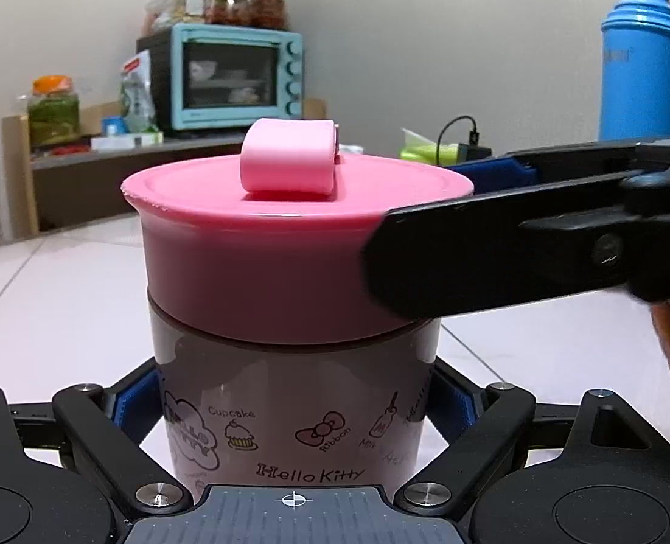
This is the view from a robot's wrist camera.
Query: Does point (544, 99) lie farther from the camera than point (389, 286)? Write 1 for yes and 0 for no.
Result: 1
Query: How much distance lies between point (544, 99) and point (389, 286), point to point? (Unit: cm) Leave out the unit.
Result: 99.7
Query: So which is further, point (403, 456) or point (106, 308)?
Result: point (106, 308)
Query: is point (58, 86) behind point (44, 474) depth-wise
Write 1 for yes and 0 for no.
Result: 1
Query: Length of the straight line joining point (403, 456) and point (167, 73)? (Unit: cm) Leave out the unit.
Result: 116.2
Query: Give me the range from the camera to point (167, 73). (Unit: cm) Leave out the unit.
Result: 103.0
